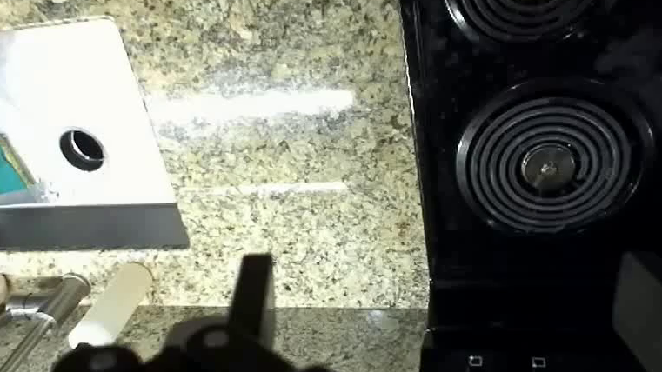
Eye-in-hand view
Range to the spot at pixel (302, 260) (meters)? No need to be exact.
1.02 meters
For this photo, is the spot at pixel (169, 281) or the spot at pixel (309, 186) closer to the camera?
the spot at pixel (309, 186)
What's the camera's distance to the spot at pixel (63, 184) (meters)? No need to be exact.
1.22 meters
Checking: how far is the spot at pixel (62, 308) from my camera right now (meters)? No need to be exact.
1.11 meters
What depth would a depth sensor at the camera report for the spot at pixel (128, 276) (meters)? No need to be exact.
1.09 meters
